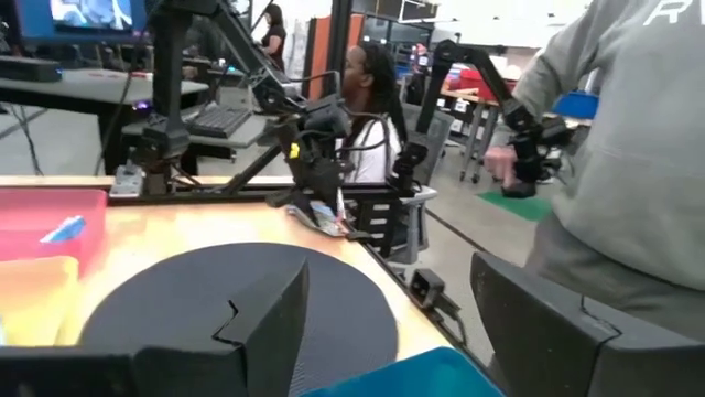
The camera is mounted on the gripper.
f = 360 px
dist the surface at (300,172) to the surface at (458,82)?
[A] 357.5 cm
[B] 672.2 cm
A
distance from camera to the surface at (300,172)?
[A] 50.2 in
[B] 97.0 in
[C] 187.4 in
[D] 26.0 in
D
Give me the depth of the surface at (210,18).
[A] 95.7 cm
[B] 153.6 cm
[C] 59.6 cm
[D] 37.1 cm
C
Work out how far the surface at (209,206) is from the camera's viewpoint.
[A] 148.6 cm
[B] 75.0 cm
B
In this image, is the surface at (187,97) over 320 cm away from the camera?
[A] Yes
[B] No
B
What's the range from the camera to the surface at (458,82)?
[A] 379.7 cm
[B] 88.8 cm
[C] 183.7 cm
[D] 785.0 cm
A
